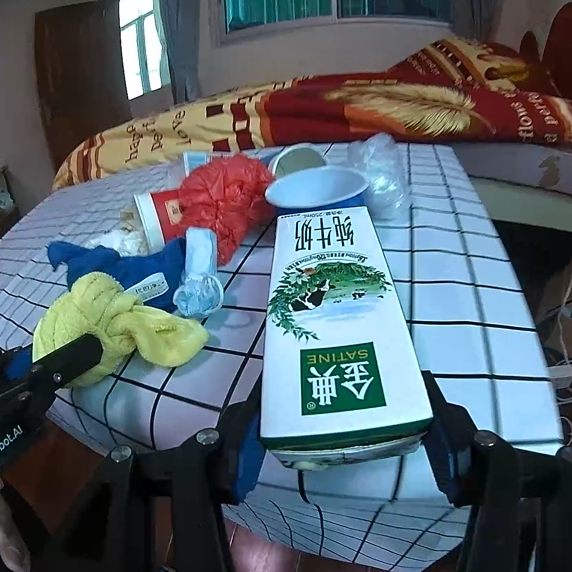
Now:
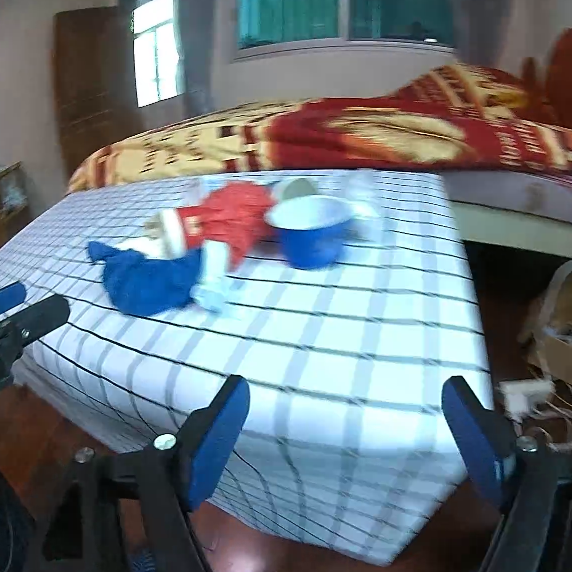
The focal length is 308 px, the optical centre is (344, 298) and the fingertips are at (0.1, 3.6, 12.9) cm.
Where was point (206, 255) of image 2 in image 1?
[188, 247]
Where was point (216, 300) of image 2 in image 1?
[200, 304]
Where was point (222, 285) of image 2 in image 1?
[206, 284]
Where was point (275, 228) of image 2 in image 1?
[276, 208]
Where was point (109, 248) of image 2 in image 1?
[76, 248]
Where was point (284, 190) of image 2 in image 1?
[283, 162]
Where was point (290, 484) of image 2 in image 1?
[308, 511]
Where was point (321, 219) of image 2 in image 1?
[332, 193]
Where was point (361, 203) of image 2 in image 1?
[376, 174]
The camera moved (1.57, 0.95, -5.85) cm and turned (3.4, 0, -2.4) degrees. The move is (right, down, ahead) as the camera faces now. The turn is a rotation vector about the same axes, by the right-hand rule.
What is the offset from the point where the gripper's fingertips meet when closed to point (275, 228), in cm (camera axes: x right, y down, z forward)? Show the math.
Match in image 1: (276, 208)
Lens distortion: small
With the camera's turn undone = (276, 208) rotated by (-3.4, 0, 2.4) degrees = (280, 225)
Parallax in x = 280 - 275 = 5 px, too small to triangulate
Depth ≈ 28.1 cm
Right of the camera ≈ -6.5 cm
Down from the camera ≈ -6.6 cm
Offset = (right, down, depth) - fingertips = (-6.5, -6.6, 28.1) - (0.1, 3.6, 12.9) = (-6.6, -10.2, 15.2) cm
Is that point where the fingertips would close? no
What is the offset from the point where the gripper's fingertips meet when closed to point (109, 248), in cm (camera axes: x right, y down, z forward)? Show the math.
Match in image 1: (76, 248)
Lens distortion: too large to triangulate
Depth ≈ 22.7 cm
Right of the camera ≈ -22.3 cm
Down from the camera ≈ -4.7 cm
Offset = (right, down, depth) - fingertips = (-22.3, -4.7, 22.7) - (0.1, 3.6, 12.9) = (-22.4, -8.3, 9.8) cm
Is that point where the fingertips would close? no
